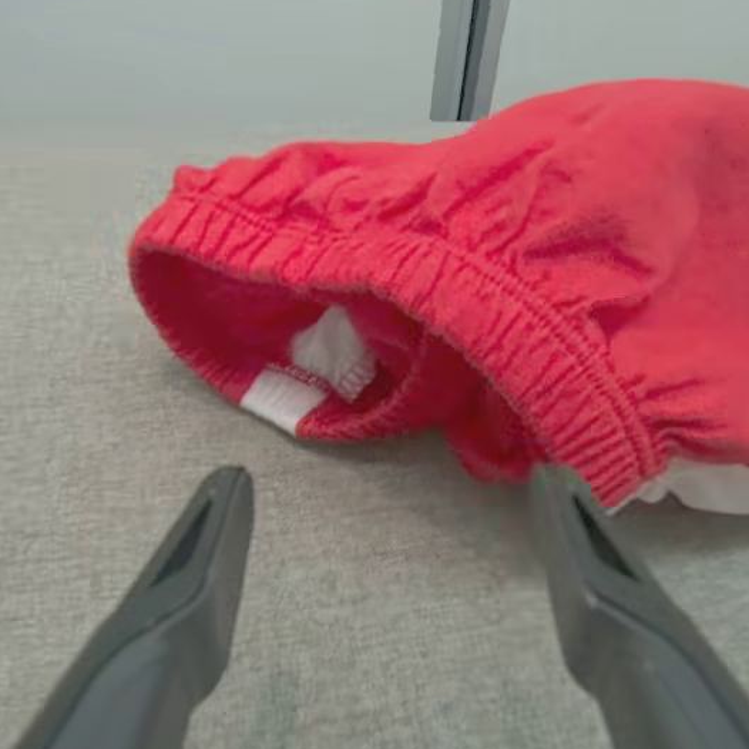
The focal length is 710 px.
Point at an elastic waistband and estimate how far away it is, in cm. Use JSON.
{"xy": [496, 321], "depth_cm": 12.8}
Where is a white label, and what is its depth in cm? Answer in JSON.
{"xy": [339, 351], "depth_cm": 18.4}
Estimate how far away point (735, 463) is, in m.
0.14
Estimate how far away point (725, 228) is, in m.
0.15
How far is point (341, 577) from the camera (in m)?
0.16
